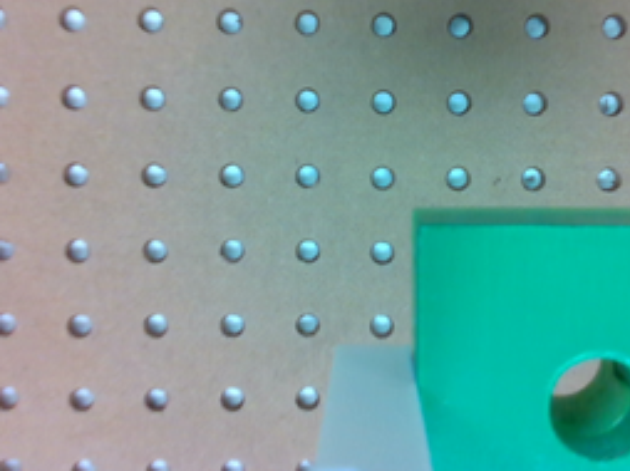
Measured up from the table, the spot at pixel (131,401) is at 0.0 centimeters.
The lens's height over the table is 25.4 centimeters.
